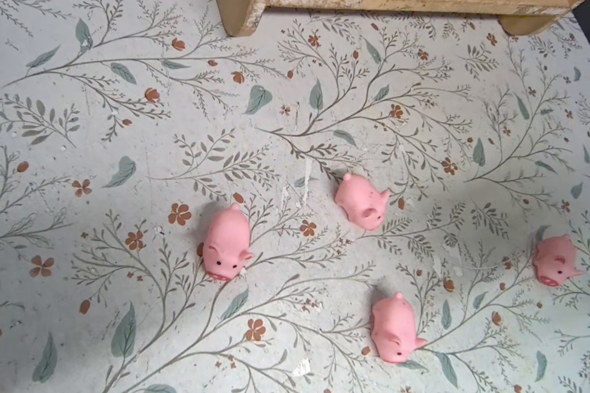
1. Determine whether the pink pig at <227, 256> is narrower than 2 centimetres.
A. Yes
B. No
B
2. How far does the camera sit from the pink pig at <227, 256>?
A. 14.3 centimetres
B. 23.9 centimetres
B
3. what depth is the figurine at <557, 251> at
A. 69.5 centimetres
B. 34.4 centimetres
B
